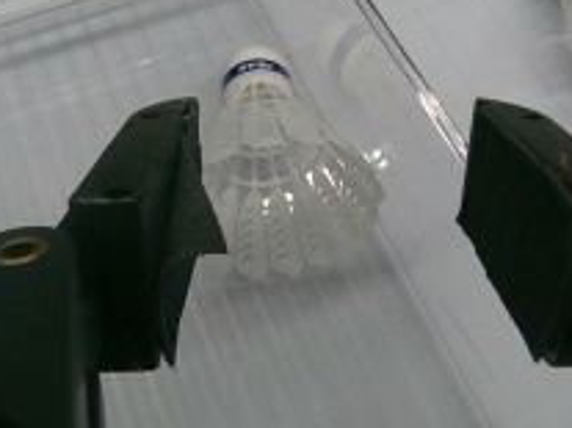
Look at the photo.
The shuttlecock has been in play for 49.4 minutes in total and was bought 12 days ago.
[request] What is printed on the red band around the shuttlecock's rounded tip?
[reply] The band is blue, not red, with pale lettering.
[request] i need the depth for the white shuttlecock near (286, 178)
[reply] roughly 18.6 centimetres
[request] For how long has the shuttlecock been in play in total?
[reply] 49.4 minutes
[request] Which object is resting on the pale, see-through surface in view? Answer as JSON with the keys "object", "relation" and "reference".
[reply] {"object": "shuttlecock", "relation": "on", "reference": "pale see-through surface"}
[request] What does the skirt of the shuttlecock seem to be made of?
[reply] Plastic
